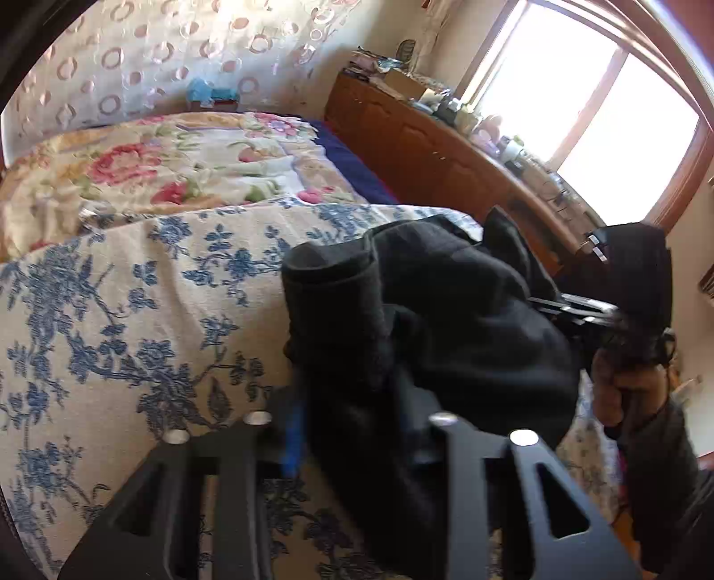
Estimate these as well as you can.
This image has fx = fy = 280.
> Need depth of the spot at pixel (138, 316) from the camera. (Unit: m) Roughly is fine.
0.11 m.
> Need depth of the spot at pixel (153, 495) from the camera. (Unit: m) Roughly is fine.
0.04 m.
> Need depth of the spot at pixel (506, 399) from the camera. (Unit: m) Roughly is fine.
0.12 m.
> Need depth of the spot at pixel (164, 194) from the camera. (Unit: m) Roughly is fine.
0.51 m.
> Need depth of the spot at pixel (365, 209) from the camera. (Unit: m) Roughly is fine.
0.24 m.
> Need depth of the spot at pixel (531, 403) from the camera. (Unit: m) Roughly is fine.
0.12 m.
